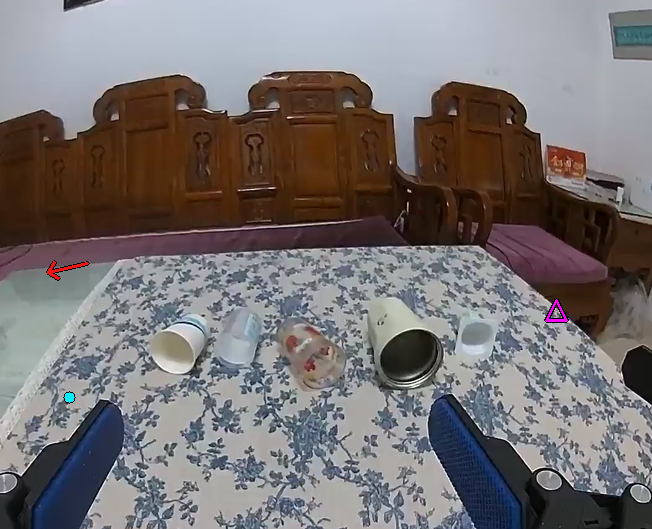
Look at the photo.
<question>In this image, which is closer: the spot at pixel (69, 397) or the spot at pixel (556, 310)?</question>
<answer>The spot at pixel (69, 397).</answer>
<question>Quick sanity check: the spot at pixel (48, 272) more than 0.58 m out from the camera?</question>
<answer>Yes.</answer>
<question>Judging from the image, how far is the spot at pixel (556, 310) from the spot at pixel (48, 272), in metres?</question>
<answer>1.239 m.</answer>
